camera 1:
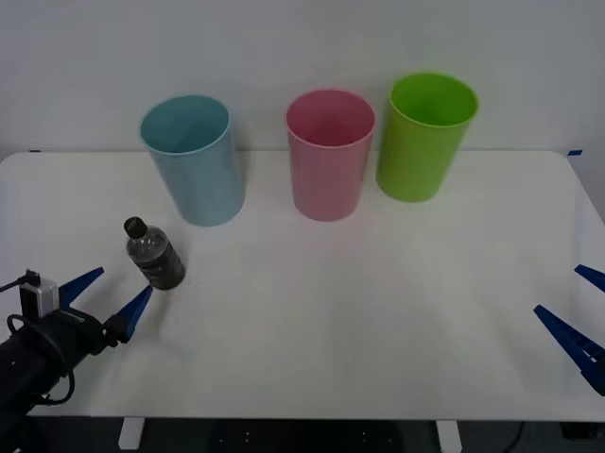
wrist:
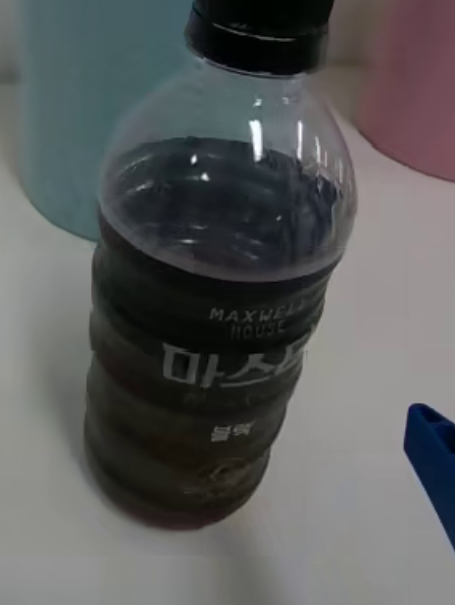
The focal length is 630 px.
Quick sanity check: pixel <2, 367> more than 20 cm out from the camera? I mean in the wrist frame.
yes
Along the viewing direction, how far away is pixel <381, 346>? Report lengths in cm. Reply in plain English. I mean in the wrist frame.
Looking through the camera, pixel <381, 346> is about 30.0 cm away.
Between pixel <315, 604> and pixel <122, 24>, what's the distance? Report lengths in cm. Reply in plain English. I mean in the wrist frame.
From pixel <315, 604> to pixel <122, 24> it is 22.7 cm.
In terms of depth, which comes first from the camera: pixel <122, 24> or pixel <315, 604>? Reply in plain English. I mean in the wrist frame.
In the depth comparison of pixel <122, 24> and pixel <315, 604>, the closer one is pixel <315, 604>.
